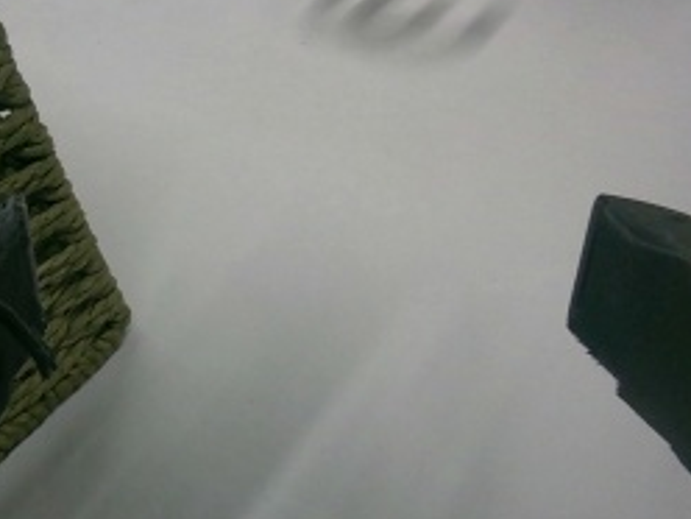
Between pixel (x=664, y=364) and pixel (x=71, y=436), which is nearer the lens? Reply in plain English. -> Between pixel (x=71, y=436) and pixel (x=664, y=364), the lens is nearest to pixel (x=664, y=364).
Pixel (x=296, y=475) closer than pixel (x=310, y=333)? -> Yep
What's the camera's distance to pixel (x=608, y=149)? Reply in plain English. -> The depth of pixel (x=608, y=149) is 21.3 centimeters.
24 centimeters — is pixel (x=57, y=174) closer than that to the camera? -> Yep
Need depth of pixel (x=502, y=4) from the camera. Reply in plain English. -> The camera is separated from pixel (x=502, y=4) by 28.7 centimeters.
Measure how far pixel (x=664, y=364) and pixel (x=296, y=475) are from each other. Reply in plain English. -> As the crow flies, pixel (x=664, y=364) to pixel (x=296, y=475) is 8.1 centimeters.
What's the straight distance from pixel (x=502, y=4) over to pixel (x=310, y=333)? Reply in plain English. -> The distance from pixel (x=502, y=4) to pixel (x=310, y=333) is 20.3 centimeters.
